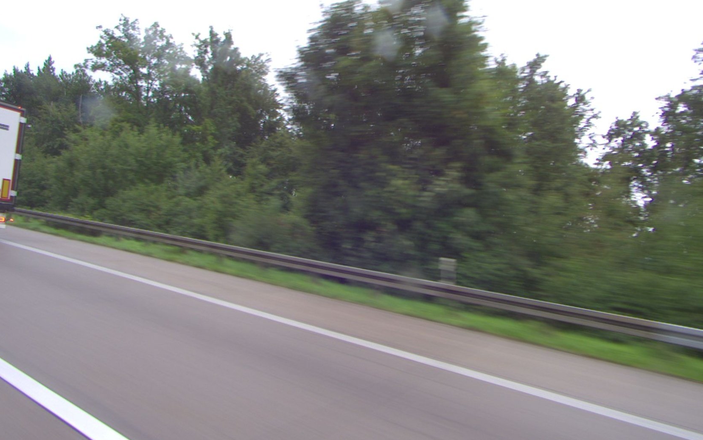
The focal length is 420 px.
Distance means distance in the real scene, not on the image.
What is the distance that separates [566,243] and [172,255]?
13003 mm

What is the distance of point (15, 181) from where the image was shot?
12.3 meters

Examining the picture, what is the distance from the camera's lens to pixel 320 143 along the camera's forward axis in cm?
1689

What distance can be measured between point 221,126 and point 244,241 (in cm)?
3195

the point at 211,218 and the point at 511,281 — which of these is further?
the point at 211,218

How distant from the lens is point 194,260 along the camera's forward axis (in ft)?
44.8

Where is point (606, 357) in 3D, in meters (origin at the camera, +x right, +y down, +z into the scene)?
(4.42, 2.30, 7.07)

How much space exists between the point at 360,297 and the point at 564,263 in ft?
19.3

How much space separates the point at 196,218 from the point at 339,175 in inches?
370

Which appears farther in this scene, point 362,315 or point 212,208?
point 212,208

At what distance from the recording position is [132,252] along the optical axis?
47.9ft

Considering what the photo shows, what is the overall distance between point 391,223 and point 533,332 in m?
6.10

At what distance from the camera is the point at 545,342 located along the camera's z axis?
302 inches

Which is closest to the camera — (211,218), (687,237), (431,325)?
(431,325)

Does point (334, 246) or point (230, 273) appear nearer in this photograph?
point (230, 273)

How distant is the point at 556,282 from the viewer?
10.7m

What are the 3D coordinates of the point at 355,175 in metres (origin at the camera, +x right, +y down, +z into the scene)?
(0.13, -1.46, 14.33)

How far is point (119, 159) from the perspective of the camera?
28.2 metres

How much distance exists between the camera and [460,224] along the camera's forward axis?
12665mm

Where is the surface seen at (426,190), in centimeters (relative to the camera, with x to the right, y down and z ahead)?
(258, -98, 1439)

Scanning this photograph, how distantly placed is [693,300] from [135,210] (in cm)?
2352

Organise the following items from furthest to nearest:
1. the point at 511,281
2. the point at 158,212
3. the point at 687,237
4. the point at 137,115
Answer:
the point at 137,115 > the point at 158,212 > the point at 511,281 > the point at 687,237

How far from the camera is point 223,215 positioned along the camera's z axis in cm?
2007
